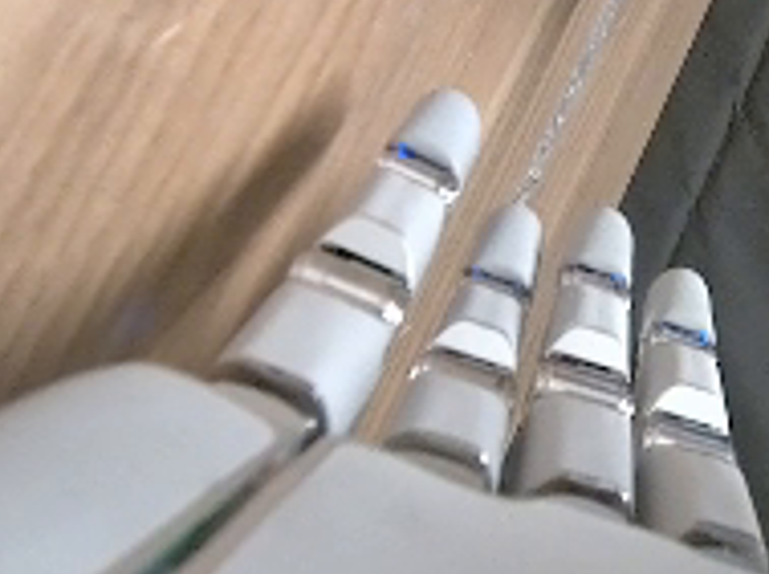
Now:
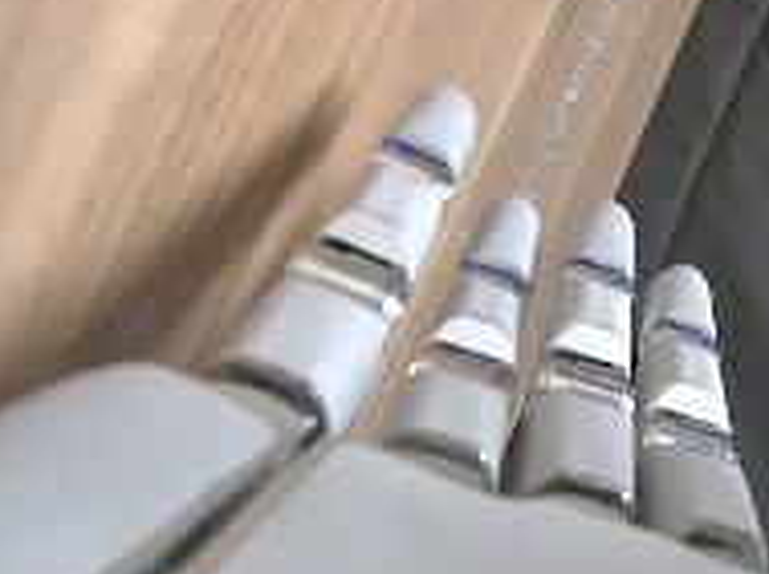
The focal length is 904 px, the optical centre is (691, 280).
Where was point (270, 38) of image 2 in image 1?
[129, 141]
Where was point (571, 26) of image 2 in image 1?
[530, 103]
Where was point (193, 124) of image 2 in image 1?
[20, 245]
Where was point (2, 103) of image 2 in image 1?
out of view
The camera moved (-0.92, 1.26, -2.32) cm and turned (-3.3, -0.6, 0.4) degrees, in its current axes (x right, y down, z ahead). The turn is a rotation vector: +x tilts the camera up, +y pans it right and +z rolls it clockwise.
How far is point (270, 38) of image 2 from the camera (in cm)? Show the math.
Same point in image 1: (129, 141)
Lens distortion: small, but non-square pixels can throw off triangulation
Depth ≈ 15.7 cm
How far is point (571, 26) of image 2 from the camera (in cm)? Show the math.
Same point in image 1: (530, 103)
Lens distortion: small, but non-square pixels can throw off triangulation
Depth ≈ 34.1 cm
